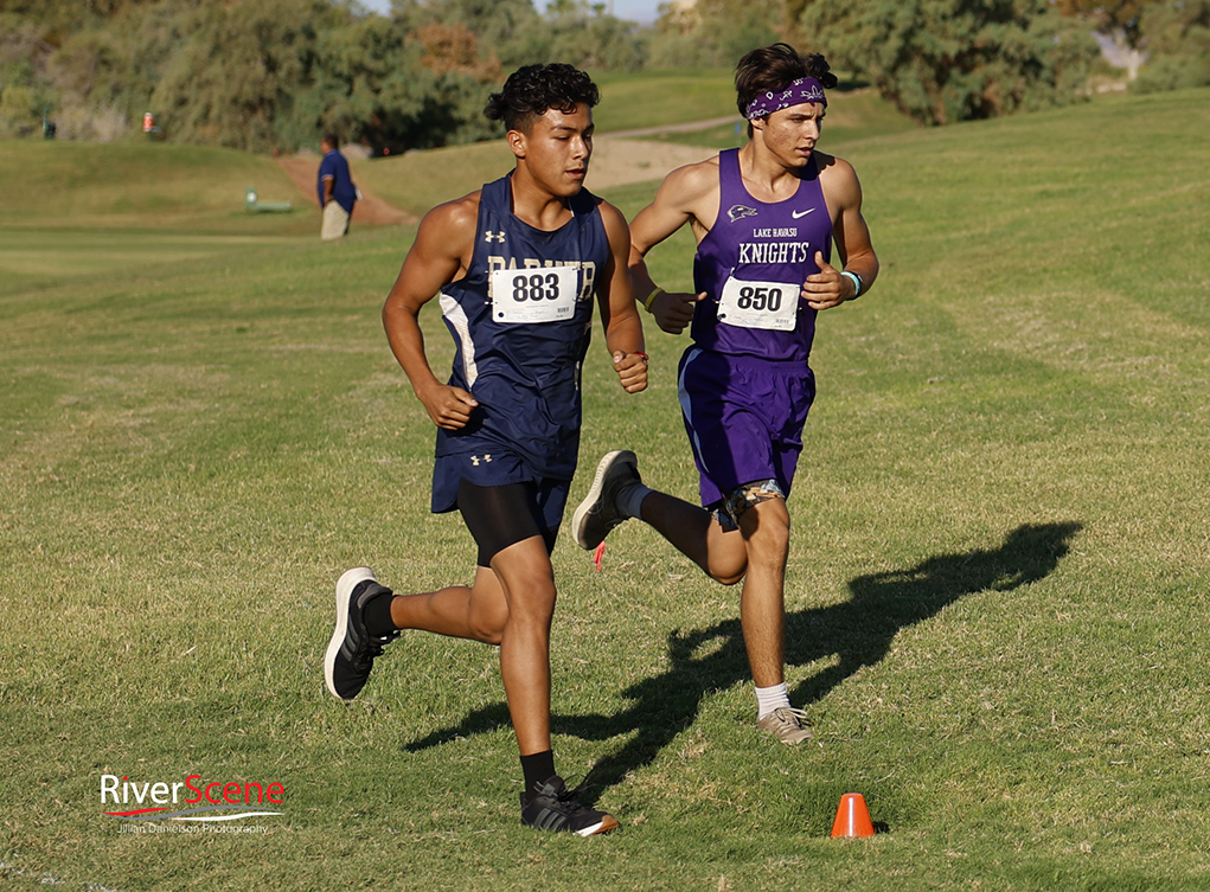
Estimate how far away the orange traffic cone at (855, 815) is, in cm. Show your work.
Endpoints: (852, 792), (852, 838)
True size ≈ 14.0 cm
Apparent size = 838 − 792 = 46 px
Focal length ≈ 2890 px
Depth = focal length × true size / apparent size = 2890 × 14.0 / 46 = 879.6 cm
